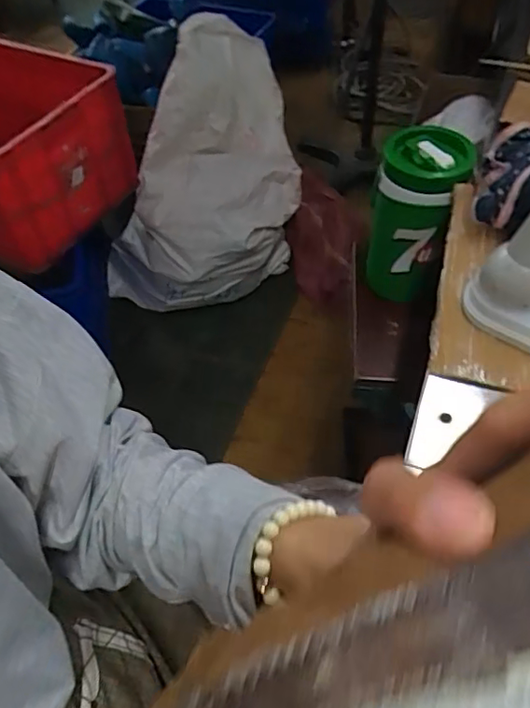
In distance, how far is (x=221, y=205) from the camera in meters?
1.433

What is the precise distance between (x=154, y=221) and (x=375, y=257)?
2.577ft

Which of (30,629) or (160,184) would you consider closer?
(30,629)

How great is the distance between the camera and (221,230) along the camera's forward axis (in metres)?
1.440

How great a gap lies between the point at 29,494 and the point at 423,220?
633 millimetres

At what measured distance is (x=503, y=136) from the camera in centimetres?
63.1

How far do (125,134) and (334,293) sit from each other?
69.2 centimetres

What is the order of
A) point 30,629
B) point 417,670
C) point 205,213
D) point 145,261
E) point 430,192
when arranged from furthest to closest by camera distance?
point 145,261, point 205,213, point 430,192, point 30,629, point 417,670

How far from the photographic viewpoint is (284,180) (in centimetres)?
149.8

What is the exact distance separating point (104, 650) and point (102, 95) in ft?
3.835

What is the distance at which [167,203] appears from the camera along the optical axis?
145.8 cm

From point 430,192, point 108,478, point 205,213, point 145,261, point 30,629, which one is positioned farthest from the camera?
point 145,261

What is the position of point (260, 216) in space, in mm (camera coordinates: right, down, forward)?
(-11, -358, 1479)

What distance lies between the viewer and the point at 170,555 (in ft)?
1.017

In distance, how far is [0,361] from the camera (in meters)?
0.257

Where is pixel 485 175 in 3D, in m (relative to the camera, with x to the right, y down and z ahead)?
(0.251, -0.203, 0.644)

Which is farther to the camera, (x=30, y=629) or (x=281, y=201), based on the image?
(x=281, y=201)

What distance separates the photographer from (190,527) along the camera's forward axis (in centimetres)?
29.8

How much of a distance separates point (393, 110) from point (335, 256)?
89.6 centimetres

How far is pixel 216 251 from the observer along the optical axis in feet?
4.812

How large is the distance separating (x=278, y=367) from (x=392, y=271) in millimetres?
742

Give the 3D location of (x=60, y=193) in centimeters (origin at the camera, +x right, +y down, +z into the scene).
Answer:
(-45.2, -35.4, 126.4)
